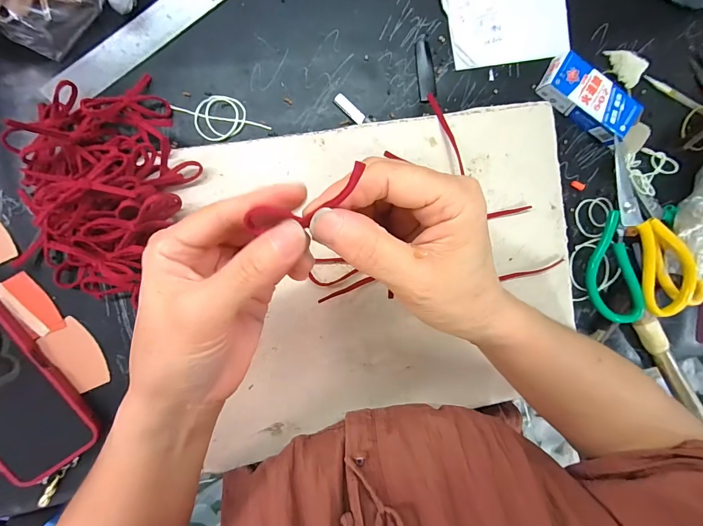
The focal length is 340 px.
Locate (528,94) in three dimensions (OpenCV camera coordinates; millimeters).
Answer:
(189, -180, 365)

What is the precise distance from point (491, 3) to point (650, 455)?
417 mm

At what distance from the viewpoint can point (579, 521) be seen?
19.5 cm

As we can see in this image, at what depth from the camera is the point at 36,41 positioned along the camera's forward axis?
11.40 inches

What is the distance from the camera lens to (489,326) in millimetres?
181

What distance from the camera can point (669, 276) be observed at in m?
0.372

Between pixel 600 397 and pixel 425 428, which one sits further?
pixel 425 428

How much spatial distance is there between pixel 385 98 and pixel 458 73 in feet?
0.269

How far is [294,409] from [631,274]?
38.3 centimetres

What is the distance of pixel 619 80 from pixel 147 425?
0.527 meters

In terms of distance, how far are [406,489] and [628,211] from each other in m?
0.356

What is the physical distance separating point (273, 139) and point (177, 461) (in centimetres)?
25.4

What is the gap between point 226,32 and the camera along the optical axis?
12.55 inches

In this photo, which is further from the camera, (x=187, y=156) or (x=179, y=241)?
(x=187, y=156)

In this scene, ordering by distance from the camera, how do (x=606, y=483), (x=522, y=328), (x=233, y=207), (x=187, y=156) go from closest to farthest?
(x=233, y=207)
(x=522, y=328)
(x=606, y=483)
(x=187, y=156)

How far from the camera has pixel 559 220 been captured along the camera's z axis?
1.159ft

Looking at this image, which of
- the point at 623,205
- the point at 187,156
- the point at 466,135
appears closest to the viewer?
the point at 187,156

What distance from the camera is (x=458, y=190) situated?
151 mm

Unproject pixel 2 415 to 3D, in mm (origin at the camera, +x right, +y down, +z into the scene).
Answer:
(-674, 295, 661)

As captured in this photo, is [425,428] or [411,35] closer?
[425,428]

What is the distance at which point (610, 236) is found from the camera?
367 millimetres

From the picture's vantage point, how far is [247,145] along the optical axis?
0.306m

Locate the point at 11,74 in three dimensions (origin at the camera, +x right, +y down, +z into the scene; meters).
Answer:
(-0.296, -0.164, 0.298)
